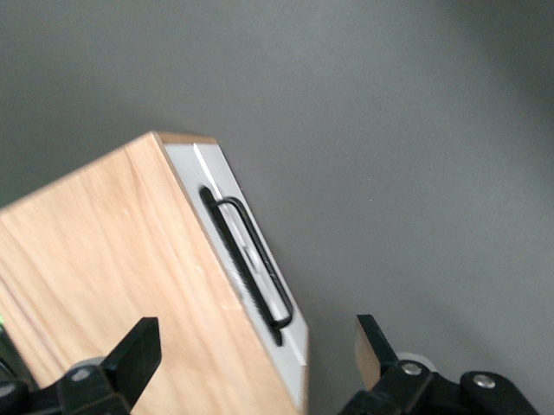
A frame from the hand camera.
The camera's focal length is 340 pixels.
How far does the arm still need to advance before the fingertips are even with the black bar handle at (275, 324)? Roughly is fine. 9 inches
